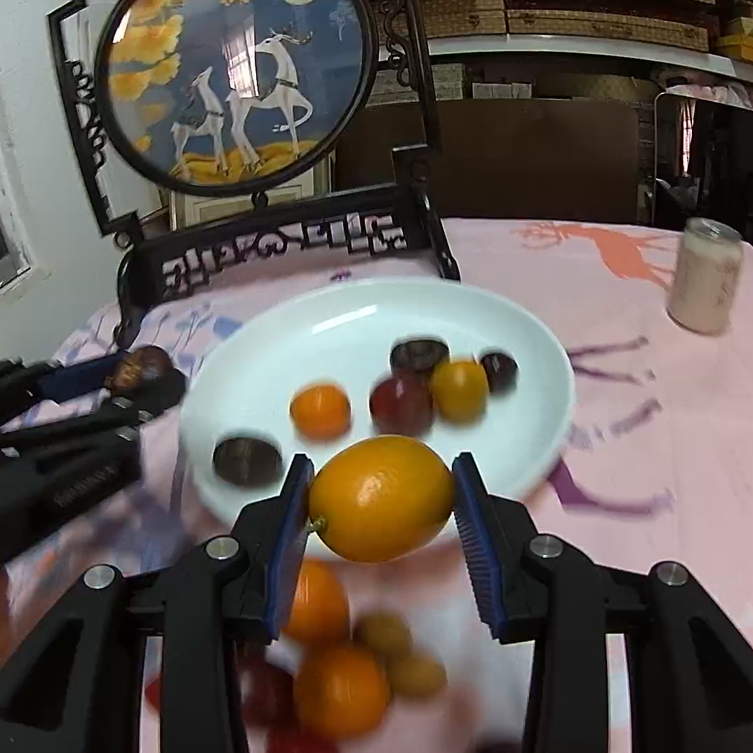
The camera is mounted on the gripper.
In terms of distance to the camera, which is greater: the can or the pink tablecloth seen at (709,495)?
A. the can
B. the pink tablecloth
A
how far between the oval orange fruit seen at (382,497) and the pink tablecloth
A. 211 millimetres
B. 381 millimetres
A
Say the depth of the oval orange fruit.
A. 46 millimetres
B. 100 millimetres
B
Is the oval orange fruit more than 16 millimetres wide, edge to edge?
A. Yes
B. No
A
